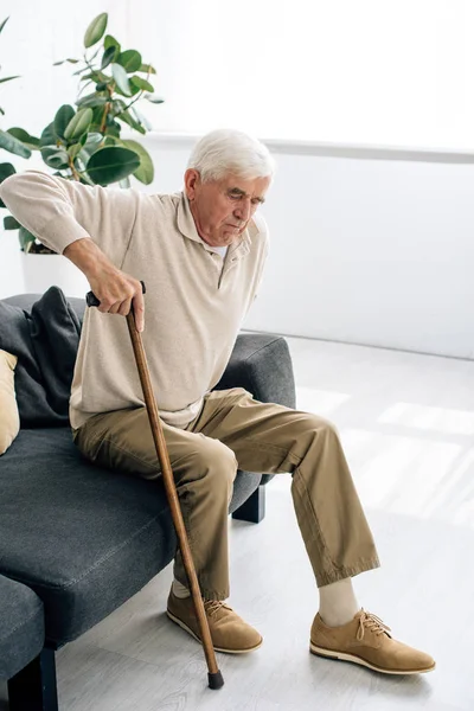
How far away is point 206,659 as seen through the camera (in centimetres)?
200

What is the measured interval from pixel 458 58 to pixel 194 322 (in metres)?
2.64

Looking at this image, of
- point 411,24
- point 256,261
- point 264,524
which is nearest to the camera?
point 256,261

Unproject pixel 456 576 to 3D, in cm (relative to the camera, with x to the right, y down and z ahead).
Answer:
(58, 58, 249)

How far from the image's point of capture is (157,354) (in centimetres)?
217

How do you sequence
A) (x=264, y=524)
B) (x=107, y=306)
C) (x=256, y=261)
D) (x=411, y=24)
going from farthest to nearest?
1. (x=411, y=24)
2. (x=264, y=524)
3. (x=256, y=261)
4. (x=107, y=306)

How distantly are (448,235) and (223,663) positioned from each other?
2.87 metres

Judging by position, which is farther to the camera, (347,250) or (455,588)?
(347,250)

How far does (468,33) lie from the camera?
13.8ft

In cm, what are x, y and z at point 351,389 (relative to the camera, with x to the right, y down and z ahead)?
(49, 14, 404)

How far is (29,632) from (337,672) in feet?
2.41

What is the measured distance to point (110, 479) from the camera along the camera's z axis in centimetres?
210

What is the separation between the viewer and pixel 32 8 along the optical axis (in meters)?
4.28

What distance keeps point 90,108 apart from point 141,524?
2184 millimetres

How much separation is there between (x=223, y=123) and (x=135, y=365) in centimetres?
295

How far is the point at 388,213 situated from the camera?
4.57 meters

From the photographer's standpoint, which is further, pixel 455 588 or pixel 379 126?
pixel 379 126

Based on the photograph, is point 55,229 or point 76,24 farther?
point 76,24

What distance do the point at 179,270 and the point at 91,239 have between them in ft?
0.89

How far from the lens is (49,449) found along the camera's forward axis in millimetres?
2273

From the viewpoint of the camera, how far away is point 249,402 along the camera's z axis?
7.66 feet

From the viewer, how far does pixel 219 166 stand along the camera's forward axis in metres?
2.08

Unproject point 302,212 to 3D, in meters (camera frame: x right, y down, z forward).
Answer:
(0.33, -0.71, 4.75)
